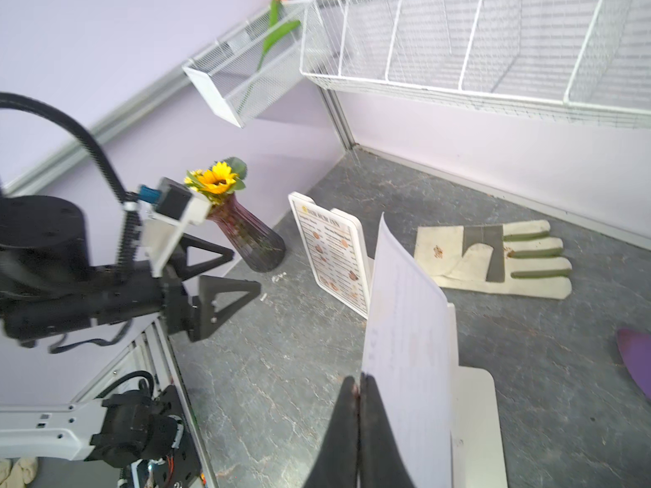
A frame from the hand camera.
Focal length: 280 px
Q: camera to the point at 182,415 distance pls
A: Somewhere near 58.7 centimeters.
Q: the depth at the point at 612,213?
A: I'd say 40.2 centimeters.
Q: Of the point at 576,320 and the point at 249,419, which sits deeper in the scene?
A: The point at 249,419 lies farther out.
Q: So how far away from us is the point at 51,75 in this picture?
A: About 51.2 centimeters.
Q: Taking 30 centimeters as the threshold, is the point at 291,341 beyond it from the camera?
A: Yes.
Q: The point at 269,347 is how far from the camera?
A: It's about 58.7 centimeters away.
